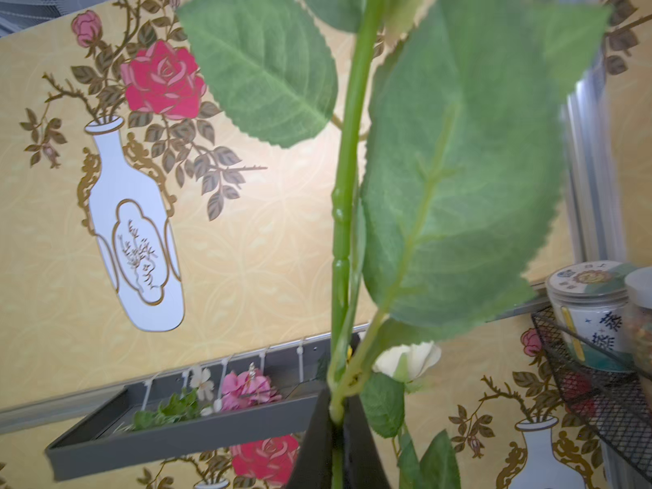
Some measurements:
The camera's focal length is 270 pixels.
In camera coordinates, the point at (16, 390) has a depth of 489 mm.
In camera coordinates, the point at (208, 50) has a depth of 81 mm.
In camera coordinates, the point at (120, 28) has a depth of 414 mm.
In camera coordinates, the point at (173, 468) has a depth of 486 mm.
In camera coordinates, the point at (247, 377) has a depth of 343 mm.
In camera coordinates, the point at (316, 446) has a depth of 68 mm.
